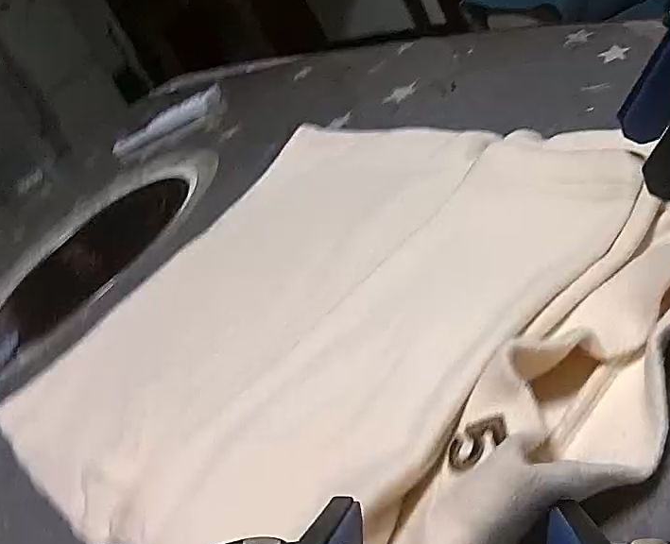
[request] Does the camera see pixel x=11, y=64 from a shorter distance than pixel x=120, y=207?
Options: No | Yes
[reply] No
[request] What's the camera's distance to pixel x=486, y=129?
Options: 395 mm | 173 mm | 261 mm | 114 mm
[reply] 395 mm
[request] distance from pixel x=394, y=121 to pixel x=14, y=449?
Options: 319 mm | 152 mm
[reply] 319 mm
[request] what depth is pixel x=350, y=42 at
Options: 3228 mm | 6827 mm
[reply] 3228 mm
[request] Is it pixel x=440, y=276 or pixel x=14, y=449 that's closer to the camera?
Options: pixel x=440, y=276 | pixel x=14, y=449
[reply] pixel x=440, y=276
[request] Let me know the depth of pixel x=394, y=121.
Options: 284 mm | 476 mm | 1335 mm | 797 mm
[reply] 476 mm
[request] In the actual world, pixel x=350, y=42 is how far from pixel x=11, y=64?
Options: 3974 mm | 2430 mm
[reply] 2430 mm
[request] In three-dimensional space, how far apart are pixel x=440, y=276 and pixel x=120, y=207?
Options: 124 mm | 61 mm | 249 mm | 501 mm
[reply] 501 mm
